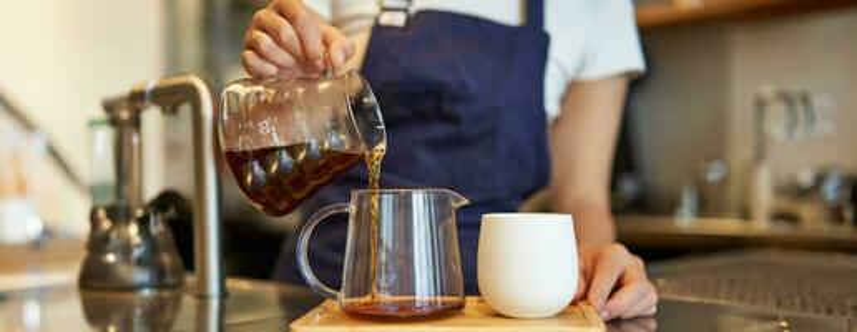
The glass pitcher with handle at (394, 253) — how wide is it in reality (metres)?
0.131 metres
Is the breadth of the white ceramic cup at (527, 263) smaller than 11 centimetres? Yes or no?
Yes
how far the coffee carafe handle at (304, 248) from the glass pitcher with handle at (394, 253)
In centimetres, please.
8.9 centimetres
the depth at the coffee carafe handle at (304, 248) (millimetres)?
1233 millimetres
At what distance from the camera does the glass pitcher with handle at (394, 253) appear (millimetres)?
1188 millimetres
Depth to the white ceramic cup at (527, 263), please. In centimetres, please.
118.8 centimetres
